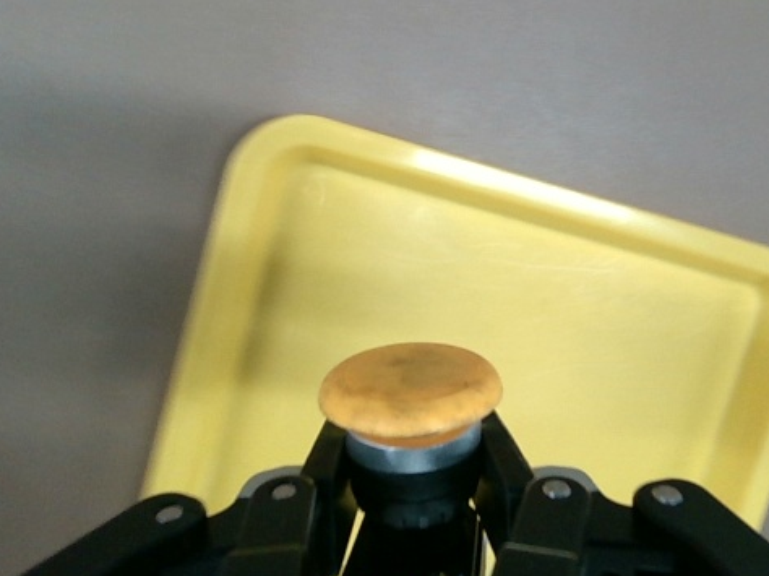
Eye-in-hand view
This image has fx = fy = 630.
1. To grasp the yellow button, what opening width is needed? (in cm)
3.7 cm.
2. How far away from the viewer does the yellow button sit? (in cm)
12.2 cm.
